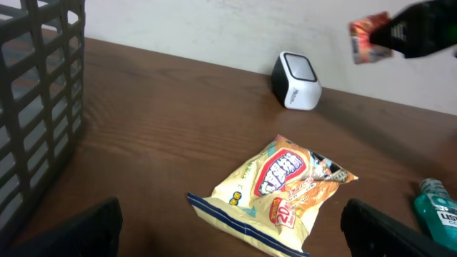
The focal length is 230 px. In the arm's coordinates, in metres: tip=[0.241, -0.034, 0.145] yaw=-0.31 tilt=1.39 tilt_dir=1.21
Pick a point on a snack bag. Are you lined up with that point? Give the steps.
Snack bag: at (260, 206)
Going straight down, the gripper lands: below the picture
Offset right in the picture ≈ 0.070 m
Offset up in the picture ≈ 0.098 m
Picture right, in the arm's axes = (cos(yaw), sin(yaw)) = (cos(-0.31), sin(-0.31)) = (0.952, -0.305)
Picture up, in the arm's axes = (-sin(yaw), cos(yaw)) = (0.305, 0.952)
Move = offset right * picture right + offset up * picture up = 0.070 * (0.952, -0.305) + 0.098 * (0.305, 0.952) = (0.097, 0.072) m
Target = tip + move = (0.241, -0.034) + (0.097, 0.072) = (0.338, 0.038) m
Distance to move = sqrt(0.097^2 + 0.072^2) = 0.121 m
Lined up (within 0.02 m)? 0.121 >= 0.02, so no
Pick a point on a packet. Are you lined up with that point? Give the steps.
Packet: at (368, 53)
Going straight down, the gripper lands: below the picture
Offset right in the picture ≈ 0.228 m
Offset up in the picture ≈ 0.321 m
Picture right, in the arm's axes = (cos(yaw), sin(yaw)) = (cos(-0.31), sin(-0.31)) = (0.952, -0.305)
Picture up, in the arm's axes = (-sin(yaw), cos(yaw)) = (0.305, 0.952)
Move = offset right * picture right + offset up * picture up = 0.228 * (0.952, -0.305) + 0.321 * (0.305, 0.952) = (0.315, 0.236) m
Target = tip + move = (0.241, -0.034) + (0.315, 0.236) = (0.556, 0.202) m
Distance to move = sqrt(0.315^2 + 0.236^2) = 0.394 m
Lined up (within 0.02 m)? 0.394 >= 0.02, so no
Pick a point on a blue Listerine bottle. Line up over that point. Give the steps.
Blue Listerine bottle: at (435, 205)
Going straight down, the gripper lands: below the picture
Offset right in the picture ≈ 0.345 m
Offset up in the picture ≈ 0.147 m
Picture right, in the arm's axes = (cos(yaw), sin(yaw)) = (cos(-0.31), sin(-0.31)) = (0.952, -0.305)
Picture up, in the arm's axes = (-sin(yaw), cos(yaw)) = (0.305, 0.952)
Move = offset right * picture right + offset up * picture up = 0.345 * (0.952, -0.305) + 0.147 * (0.305, 0.952) = (0.373, 0.035) m
Target = tip + move = (0.241, -0.034) + (0.373, 0.035) = (0.614, 0.001) m
Distance to move = sqrt(0.373^2 + 0.035^2) = 0.375 m
Lined up before moving (within 0.02 m)? 0.375 >= 0.02, so no
